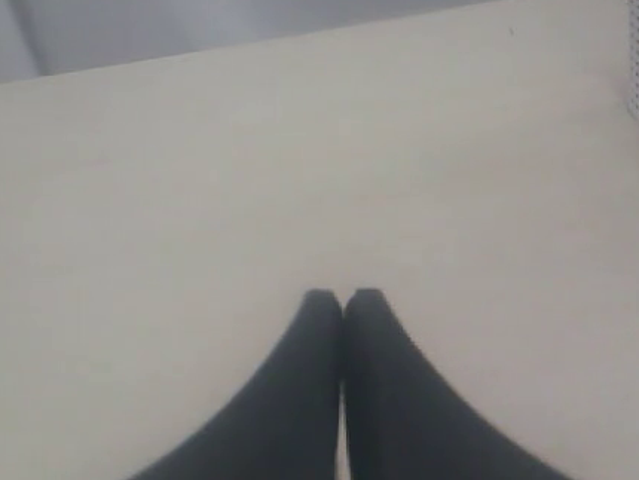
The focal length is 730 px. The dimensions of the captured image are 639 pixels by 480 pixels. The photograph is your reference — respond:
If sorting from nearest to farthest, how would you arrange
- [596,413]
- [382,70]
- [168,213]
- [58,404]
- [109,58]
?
1. [596,413]
2. [58,404]
3. [168,213]
4. [382,70]
5. [109,58]

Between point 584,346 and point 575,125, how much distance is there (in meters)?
0.192

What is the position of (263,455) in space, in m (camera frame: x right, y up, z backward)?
(-0.005, -0.020, -0.070)

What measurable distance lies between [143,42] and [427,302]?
0.479m

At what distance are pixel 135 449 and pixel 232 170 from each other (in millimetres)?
213

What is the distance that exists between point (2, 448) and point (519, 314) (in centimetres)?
25.3

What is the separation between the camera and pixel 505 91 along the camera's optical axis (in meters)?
0.529

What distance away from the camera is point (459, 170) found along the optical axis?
1.521 feet

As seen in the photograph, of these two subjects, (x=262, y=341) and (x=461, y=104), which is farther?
(x=461, y=104)

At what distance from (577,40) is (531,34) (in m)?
0.039

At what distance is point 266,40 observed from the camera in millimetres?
682

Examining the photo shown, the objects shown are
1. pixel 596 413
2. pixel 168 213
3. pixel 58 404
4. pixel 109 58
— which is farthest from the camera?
pixel 109 58

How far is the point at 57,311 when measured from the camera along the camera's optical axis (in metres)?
0.424

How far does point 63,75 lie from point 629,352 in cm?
53.6

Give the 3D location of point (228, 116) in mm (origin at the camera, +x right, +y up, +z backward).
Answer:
(-71, 95, -562)

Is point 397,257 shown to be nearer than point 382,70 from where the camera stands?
Yes

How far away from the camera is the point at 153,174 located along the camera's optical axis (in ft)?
1.689

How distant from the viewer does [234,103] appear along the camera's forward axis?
57.7 centimetres

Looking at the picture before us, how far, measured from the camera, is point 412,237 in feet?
1.387

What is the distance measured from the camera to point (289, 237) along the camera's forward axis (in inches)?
17.35

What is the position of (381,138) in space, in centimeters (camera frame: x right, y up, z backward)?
(4.3, 7.1, -50.6)

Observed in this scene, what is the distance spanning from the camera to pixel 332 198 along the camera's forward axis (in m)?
0.463

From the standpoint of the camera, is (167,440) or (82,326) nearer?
(167,440)
